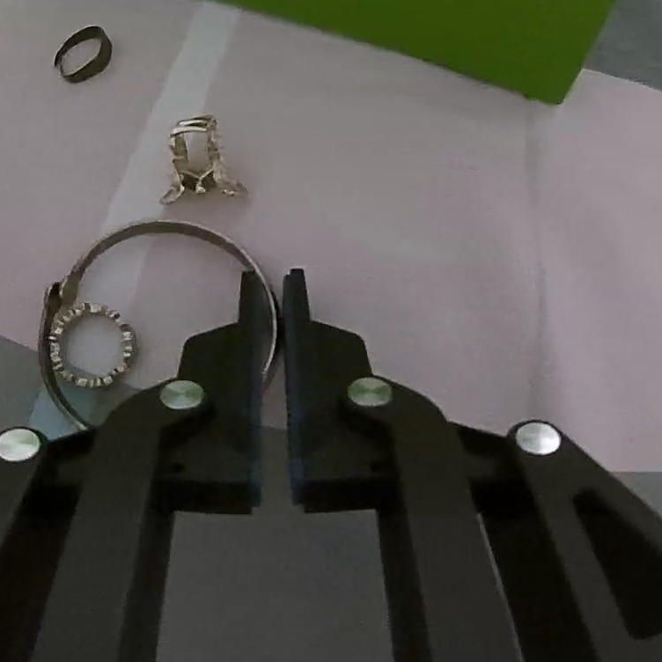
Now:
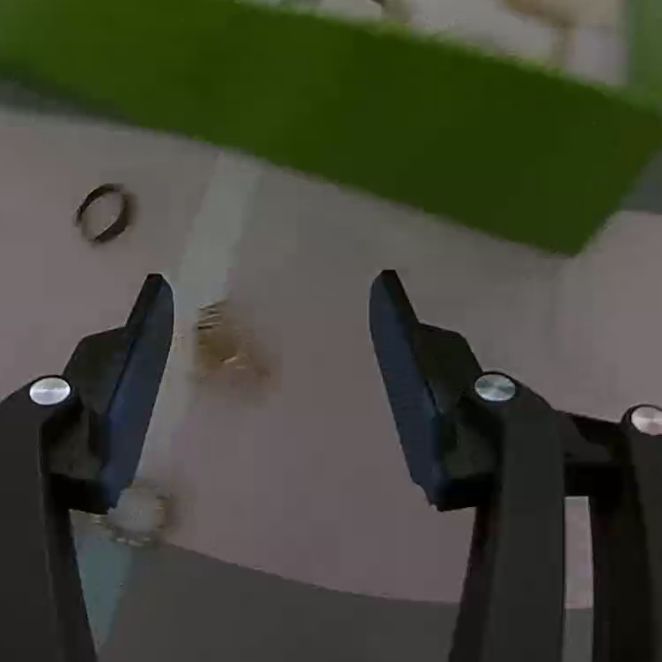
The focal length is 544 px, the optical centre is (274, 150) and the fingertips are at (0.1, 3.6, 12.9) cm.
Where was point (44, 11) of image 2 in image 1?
out of view
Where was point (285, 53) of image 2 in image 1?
out of view
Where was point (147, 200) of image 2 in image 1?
[128, 43]
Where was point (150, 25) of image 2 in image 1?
out of view
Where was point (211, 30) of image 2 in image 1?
out of view
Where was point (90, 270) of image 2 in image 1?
[66, 107]
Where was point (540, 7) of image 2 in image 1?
out of view
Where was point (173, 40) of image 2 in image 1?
out of view
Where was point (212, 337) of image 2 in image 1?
[187, 145]
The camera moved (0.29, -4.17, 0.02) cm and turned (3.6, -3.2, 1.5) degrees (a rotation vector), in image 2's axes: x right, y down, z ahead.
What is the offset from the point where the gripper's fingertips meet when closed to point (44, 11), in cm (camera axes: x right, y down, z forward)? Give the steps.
Match in image 1: out of view, so can't triangulate
Depth ~ 16.6 cm
Right of the camera ~ -7.7 cm
Down from the camera ~ -4.6 cm
Offset = (right, down, depth) - fingertips = (-7.7, -4.6, 16.6) - (0.1, 3.6, 12.9) = (-7.8, -8.2, 3.7) cm
Would closing now pinch that exact spot? no
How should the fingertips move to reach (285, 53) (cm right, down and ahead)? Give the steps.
Match in image 1: out of view, so can't triangulate
Depth ~ 13.5 cm
Right of the camera = (x - centre x) * depth / focal length = (285 - 274) * 13.5 / 544 = 0.3 cm
Down from the camera = (y - centre y) * depth / focal length = (53 - 150) * 13.5 / 544 = -2.4 cm
Offset = (right, down, depth) - fingertips = (0.3, -2.4, 13.5) - (0.1, 3.6, 12.9) = (0.2, -6.0, 0.6) cm
Would closing now pinch that exact spot? no
